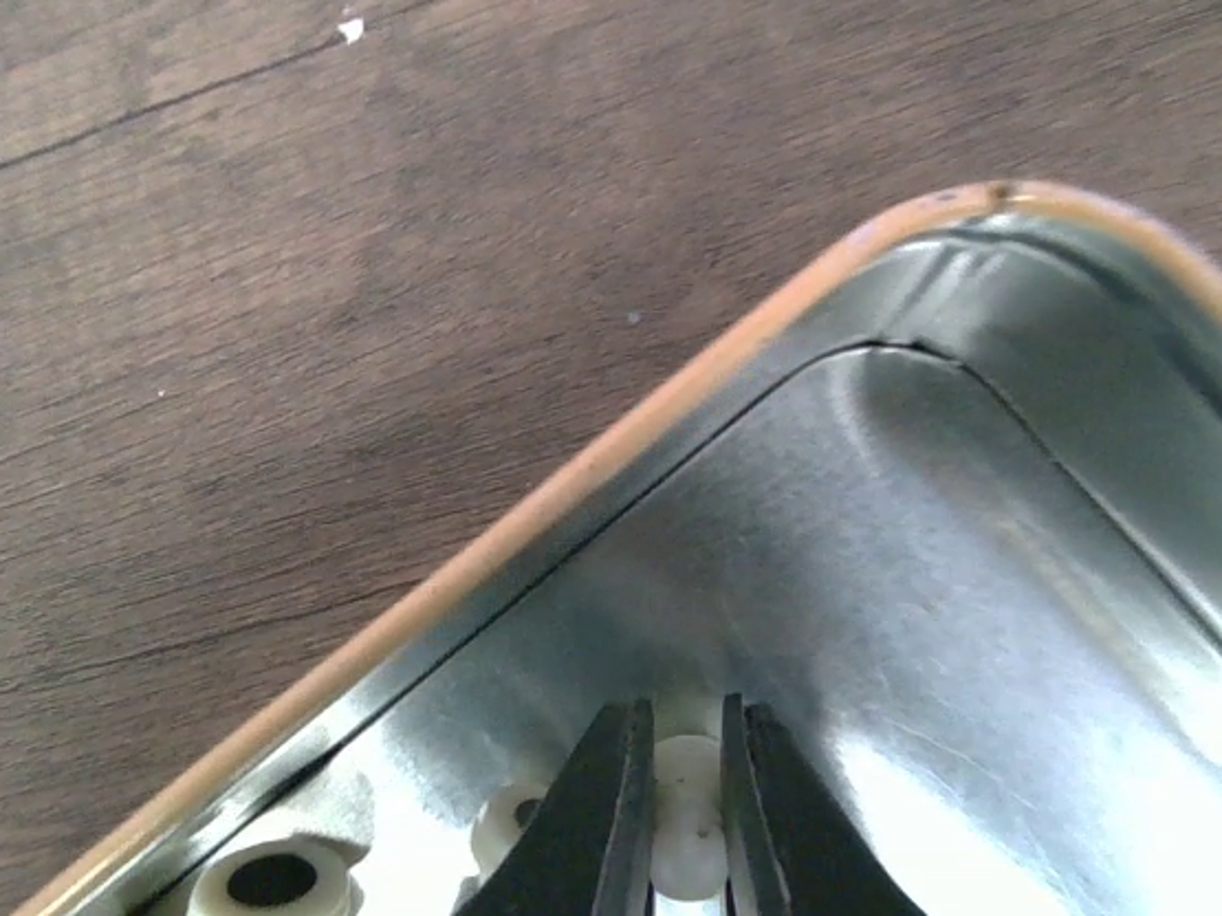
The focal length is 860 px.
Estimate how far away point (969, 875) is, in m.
0.108
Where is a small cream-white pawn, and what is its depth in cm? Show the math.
Location: (267, 912)
Endpoints: (190, 906), (348, 906)
Span in pixels = 348 − 190 = 158 px
Actual span ≈ 1.7 cm
Distance from the camera = focal length × actual span ÷ span in pixels = 860 × 1.7 ÷ 158 = 9.3 cm
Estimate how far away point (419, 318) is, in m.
0.125
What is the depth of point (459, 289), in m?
0.126
